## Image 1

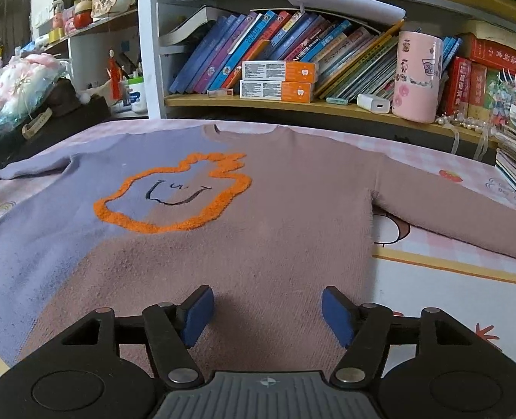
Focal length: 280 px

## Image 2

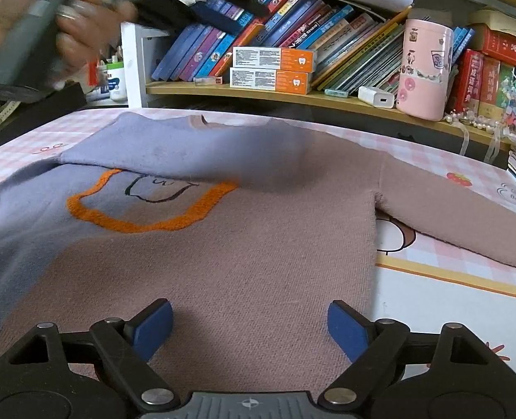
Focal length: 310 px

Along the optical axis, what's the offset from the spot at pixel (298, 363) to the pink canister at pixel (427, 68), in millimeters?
264 millimeters
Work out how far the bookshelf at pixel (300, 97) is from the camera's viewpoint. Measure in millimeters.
512 millimeters
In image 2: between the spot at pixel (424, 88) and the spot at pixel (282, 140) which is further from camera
the spot at pixel (424, 88)
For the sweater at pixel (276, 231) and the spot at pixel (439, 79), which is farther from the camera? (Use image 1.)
the spot at pixel (439, 79)
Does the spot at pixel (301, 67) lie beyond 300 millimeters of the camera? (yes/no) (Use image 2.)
yes
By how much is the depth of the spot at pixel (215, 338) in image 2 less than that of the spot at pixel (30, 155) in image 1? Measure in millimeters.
358 millimeters
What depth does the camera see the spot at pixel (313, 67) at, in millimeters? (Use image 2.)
500 millimeters
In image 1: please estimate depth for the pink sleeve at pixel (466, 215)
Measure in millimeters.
234 millimeters
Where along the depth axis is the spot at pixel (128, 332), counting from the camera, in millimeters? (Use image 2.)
88 millimeters
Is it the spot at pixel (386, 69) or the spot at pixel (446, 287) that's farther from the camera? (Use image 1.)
the spot at pixel (386, 69)
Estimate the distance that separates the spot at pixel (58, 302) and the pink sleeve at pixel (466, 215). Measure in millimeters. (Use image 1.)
362 millimeters
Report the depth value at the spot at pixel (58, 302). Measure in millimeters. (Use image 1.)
148 millimeters
